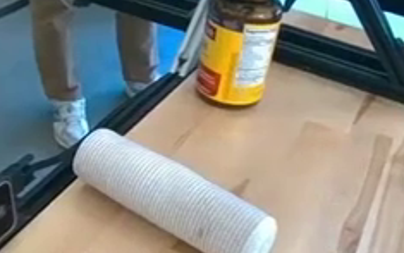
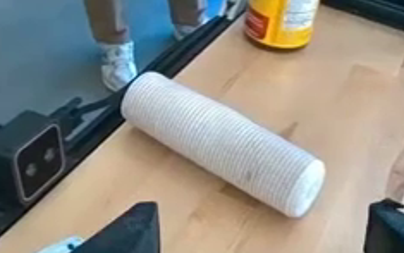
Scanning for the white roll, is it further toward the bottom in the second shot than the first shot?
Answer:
No.
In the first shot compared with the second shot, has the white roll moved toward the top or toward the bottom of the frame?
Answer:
Toward the bottom.
